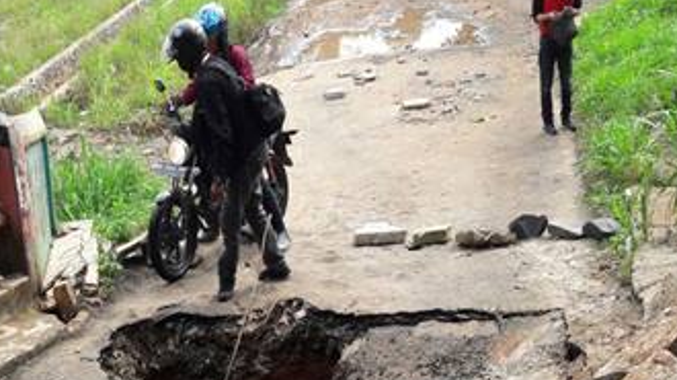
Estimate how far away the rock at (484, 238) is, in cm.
683.2
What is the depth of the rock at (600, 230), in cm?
654.7
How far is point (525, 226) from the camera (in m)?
6.883
